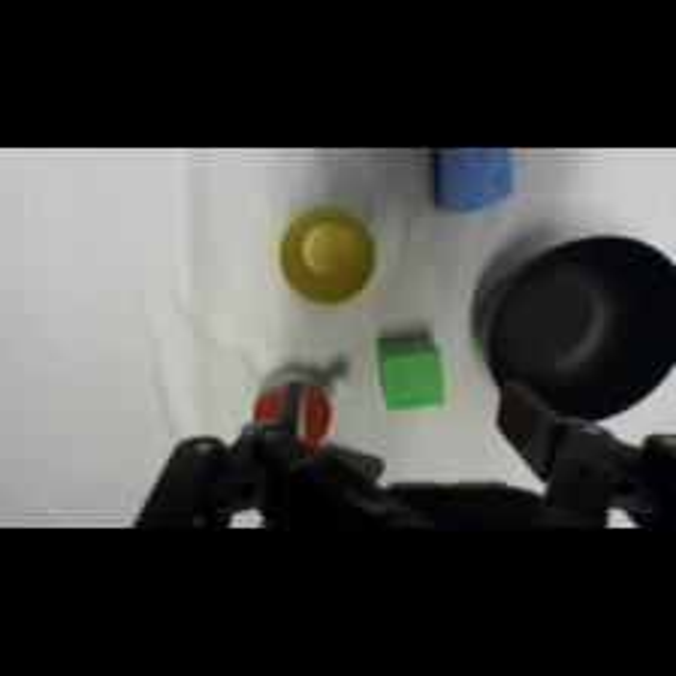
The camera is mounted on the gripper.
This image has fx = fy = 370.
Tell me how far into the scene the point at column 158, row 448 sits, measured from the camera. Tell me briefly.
Depth: 439 millimetres.

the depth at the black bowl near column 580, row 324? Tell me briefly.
Somewhere near 378 millimetres.

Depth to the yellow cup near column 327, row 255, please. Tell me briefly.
368 millimetres, roughly.

